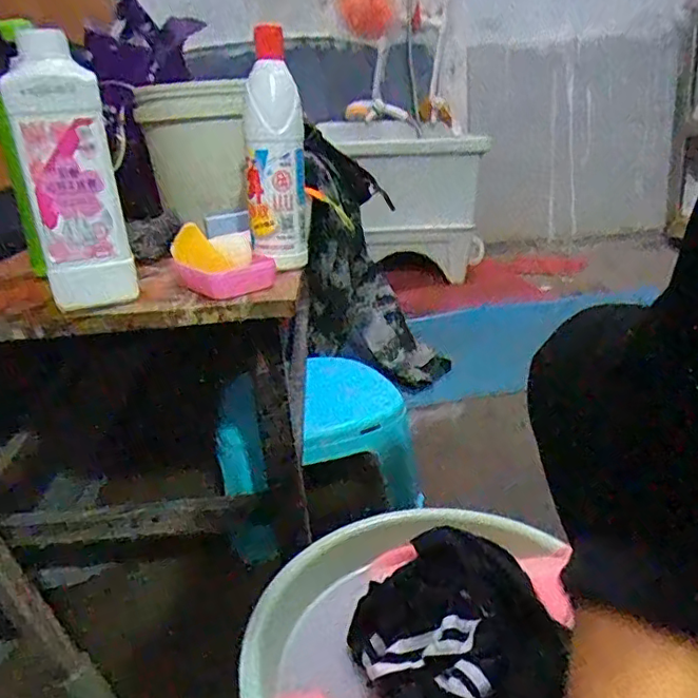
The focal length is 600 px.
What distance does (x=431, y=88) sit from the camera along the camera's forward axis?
6.643 ft

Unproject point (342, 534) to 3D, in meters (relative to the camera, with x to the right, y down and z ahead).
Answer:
(-0.008, 0.221, 0.721)

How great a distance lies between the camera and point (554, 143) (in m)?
2.083

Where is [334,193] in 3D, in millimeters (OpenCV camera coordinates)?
(-33, -356, 1385)

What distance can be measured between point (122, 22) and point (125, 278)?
57.0 centimetres

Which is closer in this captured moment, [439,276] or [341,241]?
[341,241]

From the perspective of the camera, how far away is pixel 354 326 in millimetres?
1502

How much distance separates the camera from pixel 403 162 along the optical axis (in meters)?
1.761

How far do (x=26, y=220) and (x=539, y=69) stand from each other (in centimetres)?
178.8

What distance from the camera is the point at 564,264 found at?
220.8 centimetres

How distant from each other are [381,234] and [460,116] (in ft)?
1.893

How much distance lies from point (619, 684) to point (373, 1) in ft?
6.593

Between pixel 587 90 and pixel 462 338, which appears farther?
pixel 587 90

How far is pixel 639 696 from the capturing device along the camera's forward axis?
0.223m

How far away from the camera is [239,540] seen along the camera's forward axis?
2.565ft

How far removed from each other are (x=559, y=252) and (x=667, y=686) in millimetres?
2136

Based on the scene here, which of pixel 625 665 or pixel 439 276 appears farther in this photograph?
pixel 439 276

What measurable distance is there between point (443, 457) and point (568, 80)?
5.010 feet

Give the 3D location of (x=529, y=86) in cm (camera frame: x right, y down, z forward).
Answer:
(60.8, -88.1, 203.2)

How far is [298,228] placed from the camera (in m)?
0.651

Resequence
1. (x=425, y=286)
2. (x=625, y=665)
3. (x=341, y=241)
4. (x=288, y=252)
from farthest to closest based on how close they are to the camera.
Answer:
(x=425, y=286), (x=341, y=241), (x=288, y=252), (x=625, y=665)

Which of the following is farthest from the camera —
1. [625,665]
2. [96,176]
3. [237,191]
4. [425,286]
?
[425,286]

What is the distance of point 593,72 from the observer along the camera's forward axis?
2.048 meters
